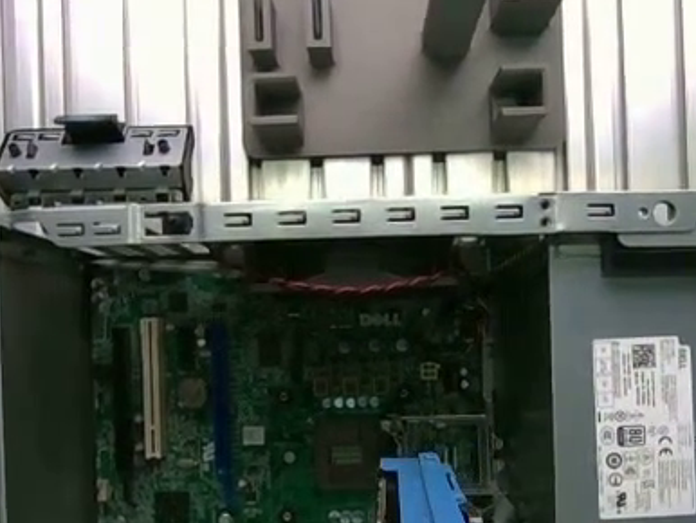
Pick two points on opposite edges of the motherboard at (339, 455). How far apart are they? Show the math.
Actual size ≈ 24.3 cm
Edges: (99, 460), (493, 452)
Size in pixels = √((493 − 99)² + (460 − 452)²) = 394 px
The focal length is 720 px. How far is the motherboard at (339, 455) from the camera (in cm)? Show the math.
Distance from the camera = focal length × actual size ÷ size in pixels = 720 × 24.3 ÷ 394 = 44.4 cm
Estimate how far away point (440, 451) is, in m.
0.44
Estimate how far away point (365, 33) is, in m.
0.45
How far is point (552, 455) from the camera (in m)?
0.31
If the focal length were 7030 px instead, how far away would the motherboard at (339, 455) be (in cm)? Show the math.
Distance from the camera = focal length × actual size ÷ size in pixels = 7030 × 24.3 ÷ 394 = 433.6 cm
